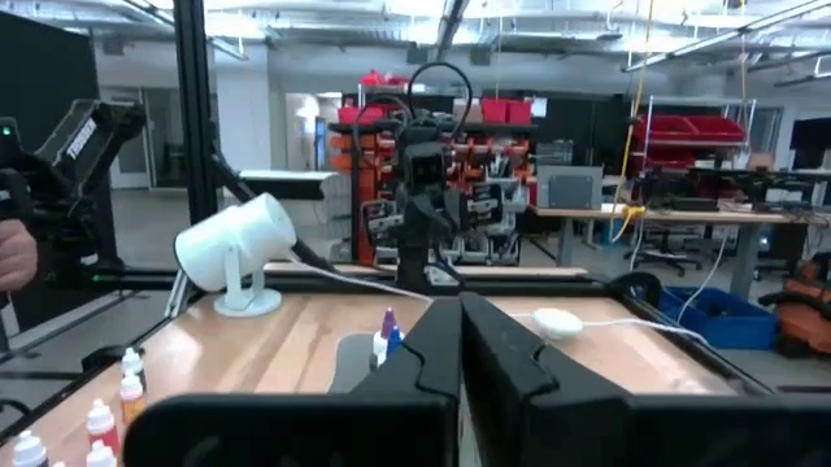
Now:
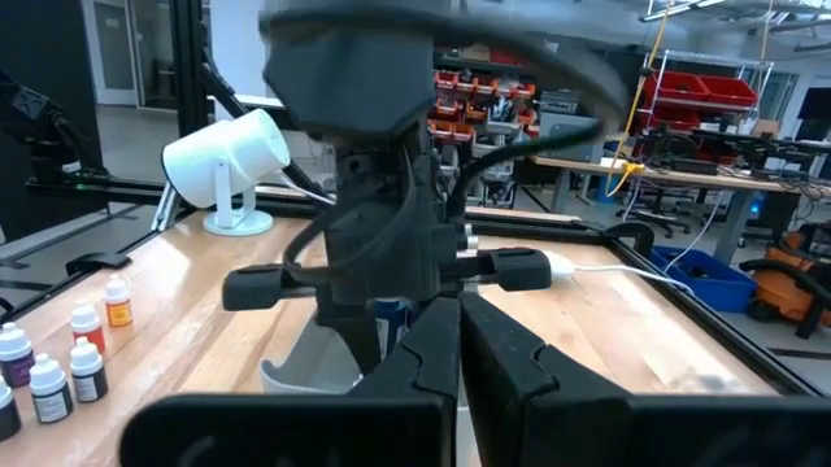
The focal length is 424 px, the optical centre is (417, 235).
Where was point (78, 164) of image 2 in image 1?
[96, 255]
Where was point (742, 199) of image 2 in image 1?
[749, 231]
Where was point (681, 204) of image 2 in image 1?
[688, 241]
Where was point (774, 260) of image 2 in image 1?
[793, 291]
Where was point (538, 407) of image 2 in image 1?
on the gripper
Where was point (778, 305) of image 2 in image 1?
[806, 339]
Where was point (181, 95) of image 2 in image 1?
[192, 184]
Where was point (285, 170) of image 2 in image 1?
[292, 249]
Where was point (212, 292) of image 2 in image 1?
[225, 378]
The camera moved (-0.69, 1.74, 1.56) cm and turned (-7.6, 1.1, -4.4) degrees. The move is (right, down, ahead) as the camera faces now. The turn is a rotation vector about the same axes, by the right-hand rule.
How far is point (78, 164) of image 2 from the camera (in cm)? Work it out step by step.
In image 1: (96, 255)
Lens distortion: small
Corrected for the turn = (96, 255) rotated by (7.6, -1.1, 4.4) degrees = (82, 173)
Disparity in y = 173 - 164 = 9 px, too small to triangulate
Depth by eye ≈ 70.9 cm
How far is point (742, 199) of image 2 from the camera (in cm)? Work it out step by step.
In image 1: (749, 231)
Lens distortion: small
Corrected for the turn = (749, 231) rotated by (7.6, -1.1, 4.4) degrees = (739, 200)
Disparity in x = 739 - 742 = -3 px, too small to triangulate
Depth by eye ≈ 251.2 cm
